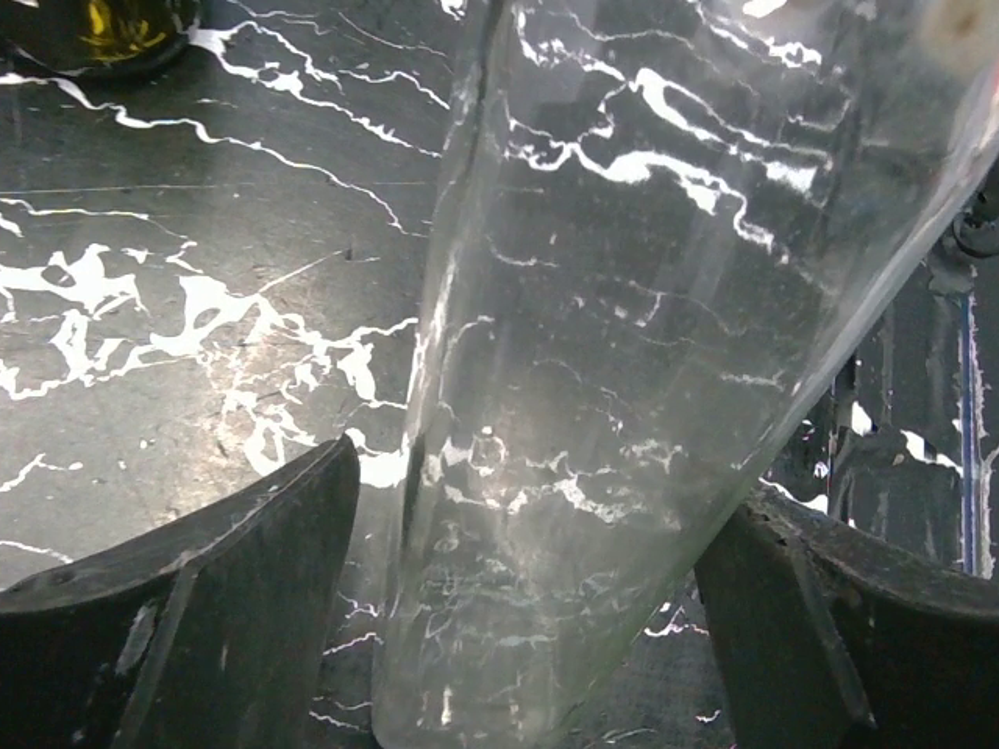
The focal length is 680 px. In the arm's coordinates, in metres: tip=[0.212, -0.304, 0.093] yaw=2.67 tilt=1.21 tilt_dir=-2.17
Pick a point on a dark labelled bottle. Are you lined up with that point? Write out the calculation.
Dark labelled bottle: pixel (85, 38)
Spot straight below the gripper: (440, 504)
Offset right in the image ~ -0.120 m
Offset up in the image ~ 0.131 m
Image right, in the arm's axes = (cos(yaw), sin(yaw)) = (cos(2.67), sin(2.67)) = (-0.891, 0.454)
Image up, in the arm's axes = (-sin(yaw), cos(yaw)) = (-0.454, -0.891)
Move = offset right * image right + offset up * image up = -0.120 * (-0.891, 0.454) + 0.131 * (-0.454, -0.891) = (0.047, -0.171) m
Goal = tip + move = (0.212, -0.304) + (0.047, -0.171) = (0.259, -0.475) m
Distance to move = sqrt(0.047**2 + (-0.171)**2) = 0.177 m
Lined up (within 0.02 m)? 0.177 >= 0.02, so no
